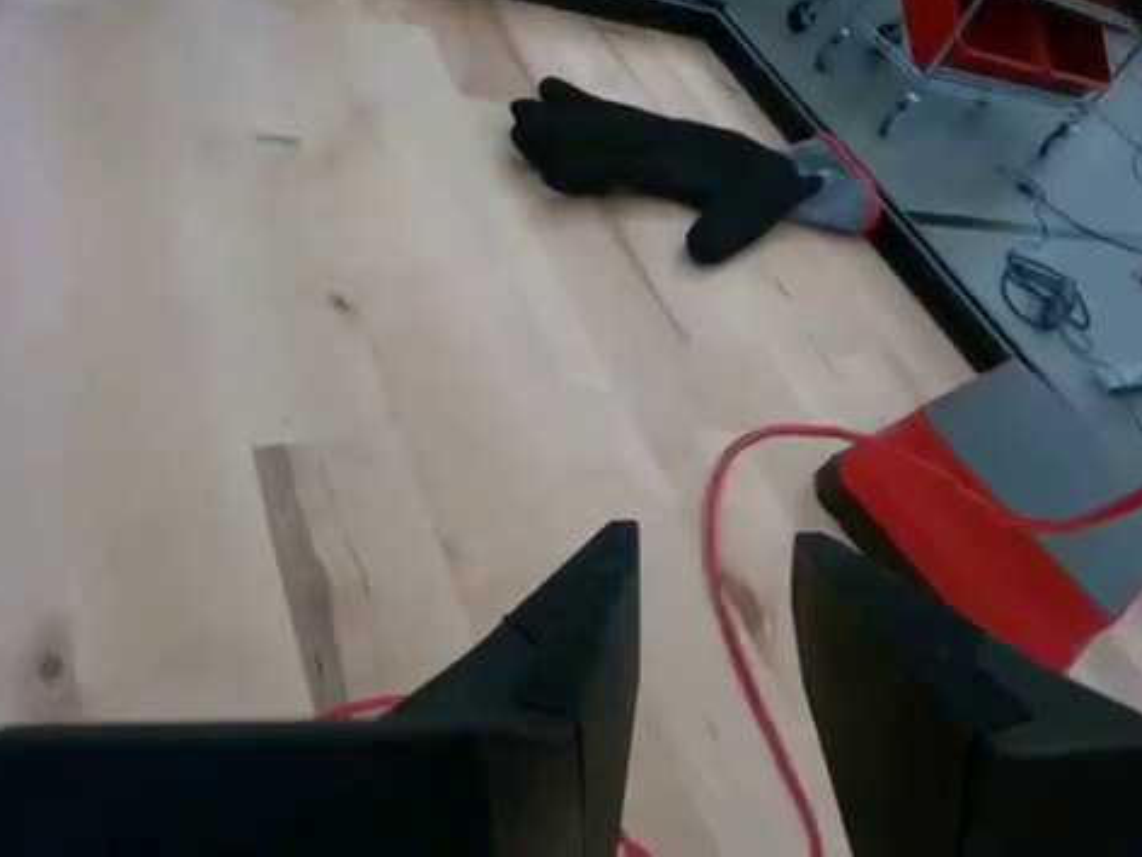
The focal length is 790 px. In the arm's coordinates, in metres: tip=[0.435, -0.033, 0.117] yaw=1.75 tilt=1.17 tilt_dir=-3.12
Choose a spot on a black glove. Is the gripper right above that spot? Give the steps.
Black glove: at (603, 146)
Spot straight below the gripper: (520, 833)
Gap right in the picture ~ 0.000 m
Gap up in the picture ~ 0.307 m
Picture right, in the arm's axes = (cos(yaw), sin(yaw)) = (cos(1.75), sin(1.75)) = (-0.178, 0.984)
Picture up, in the arm's axes = (-sin(yaw), cos(yaw)) = (-0.984, -0.178)
Move = gap right * picture right + gap up * picture up = 0.000 * (-0.178, 0.984) + 0.307 * (-0.984, -0.178) = (-0.302, -0.055) m
Target = tip + move = (0.435, -0.033) + (-0.302, -0.055) = (0.133, -0.088) m
Length of the move = sqrt((-0.302)**2 + (-0.055)**2) = 0.307 m
Lined up (within 0.02 m)? 0.307 >= 0.02, so no
